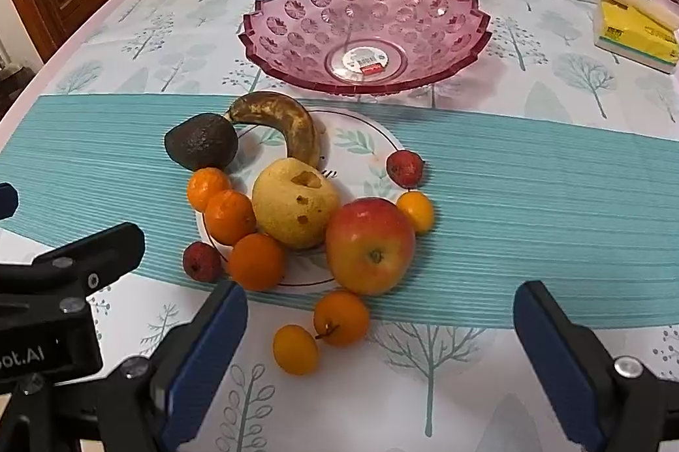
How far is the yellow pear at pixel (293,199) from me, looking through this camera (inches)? 11 in from the camera.
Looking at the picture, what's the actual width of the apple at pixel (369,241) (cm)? Just about 6 cm.
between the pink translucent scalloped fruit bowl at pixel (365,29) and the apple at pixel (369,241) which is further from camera It's the pink translucent scalloped fruit bowl.
